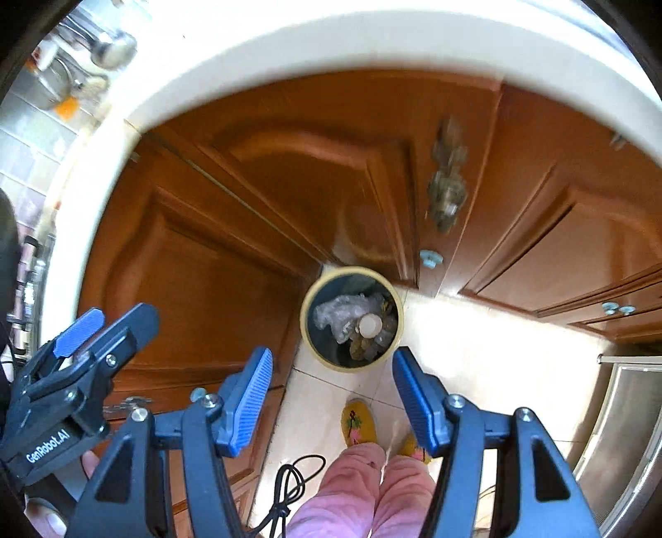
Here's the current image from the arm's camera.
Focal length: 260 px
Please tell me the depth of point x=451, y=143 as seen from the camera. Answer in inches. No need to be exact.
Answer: 5
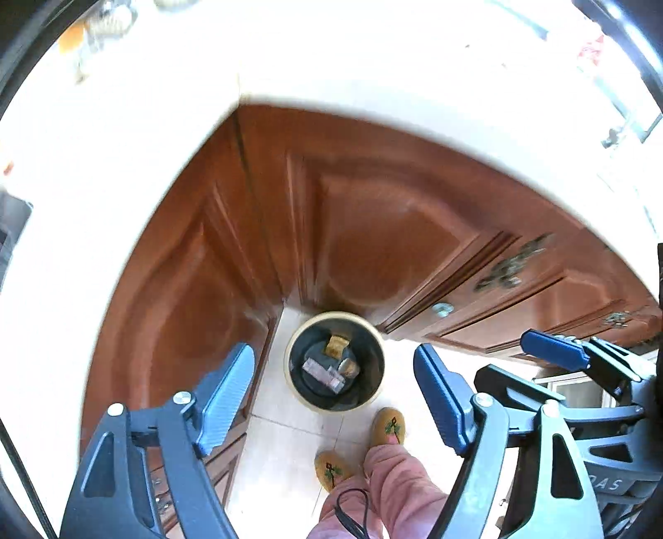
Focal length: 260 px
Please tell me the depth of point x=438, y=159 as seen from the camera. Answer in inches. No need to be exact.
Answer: 7
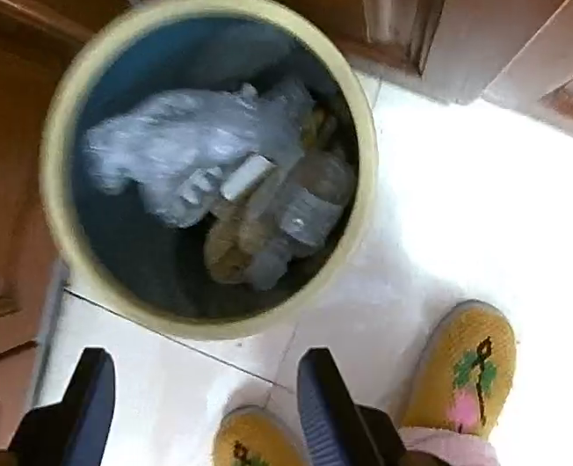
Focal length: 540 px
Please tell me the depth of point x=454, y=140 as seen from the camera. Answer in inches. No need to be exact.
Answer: 21
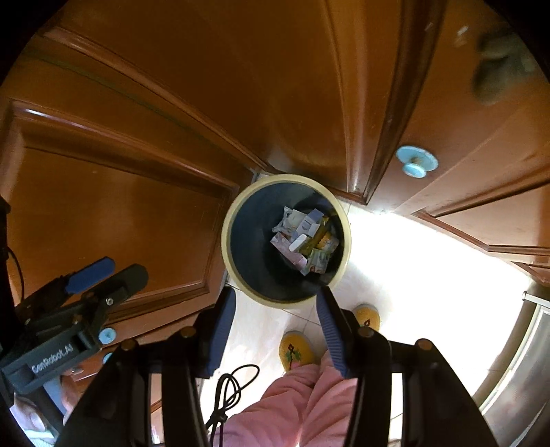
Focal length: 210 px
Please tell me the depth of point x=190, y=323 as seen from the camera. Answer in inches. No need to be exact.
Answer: 19
